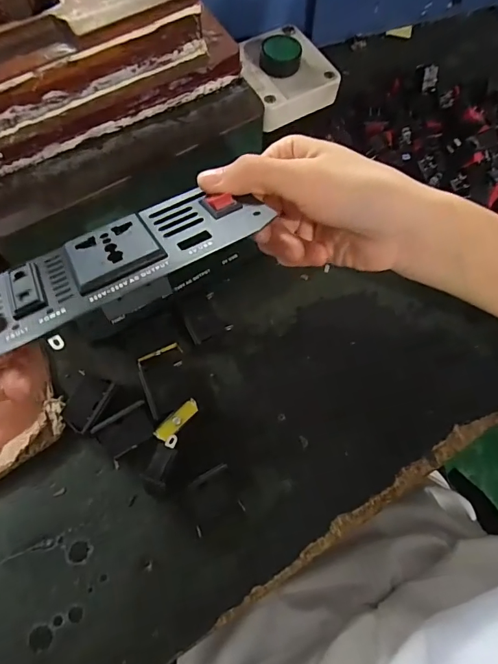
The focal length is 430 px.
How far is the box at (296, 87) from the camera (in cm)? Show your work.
Endpoints: (273, 30), (305, 116)
Actual span ≈ 6.6 cm
Span in the image = sqrt((305 - 273)^2 + (116 - 30)^2) = 92 px
Distance = focal length * actual span / span in the image = 430 * 6.6 / 92 = 30.8 cm
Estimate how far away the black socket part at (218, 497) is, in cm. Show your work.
Endpoints: (216, 465), (234, 523)
Actual span ≈ 3.6 cm
Span in the image = sqrt((234 - 216)^2 + (523 - 465)^2) = 61 px
Distance = focal length * actual span / span in the image = 430 * 3.6 / 61 = 25.4 cm
